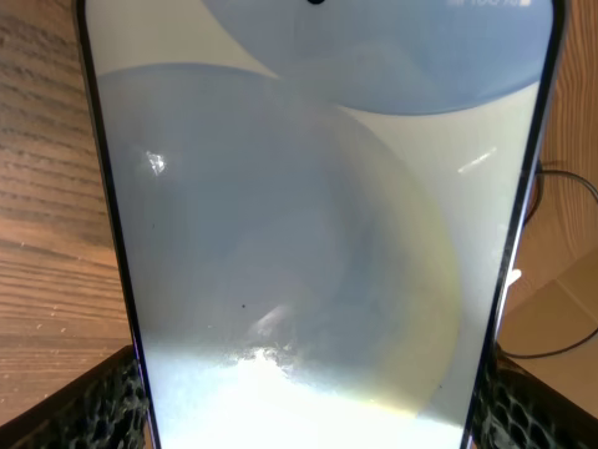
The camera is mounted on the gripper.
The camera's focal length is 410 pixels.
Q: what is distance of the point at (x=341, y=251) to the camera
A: Close to 0.075 m.
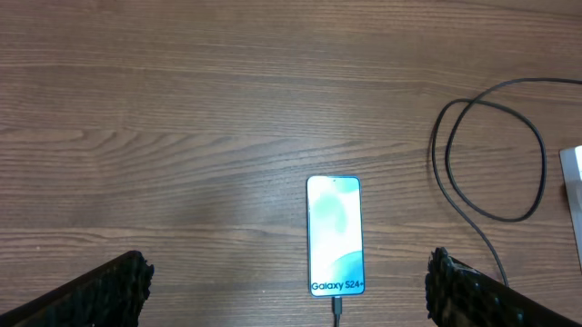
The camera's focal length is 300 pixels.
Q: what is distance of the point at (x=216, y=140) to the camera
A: Close to 0.403 m.
